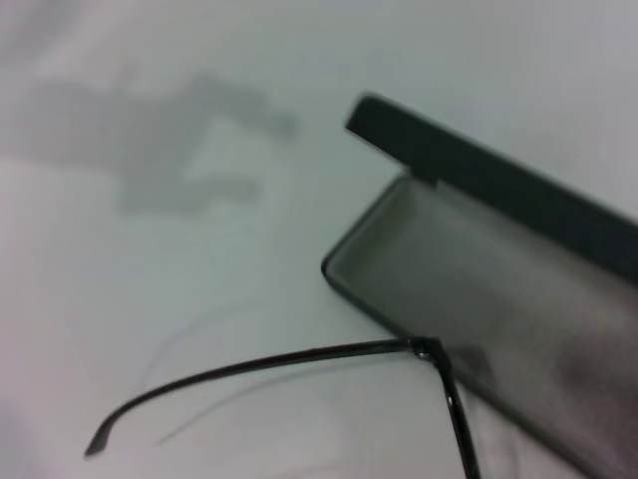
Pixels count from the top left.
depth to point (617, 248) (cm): 17.3
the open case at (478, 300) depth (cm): 23.7
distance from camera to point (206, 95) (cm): 31.6
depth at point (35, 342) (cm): 26.9
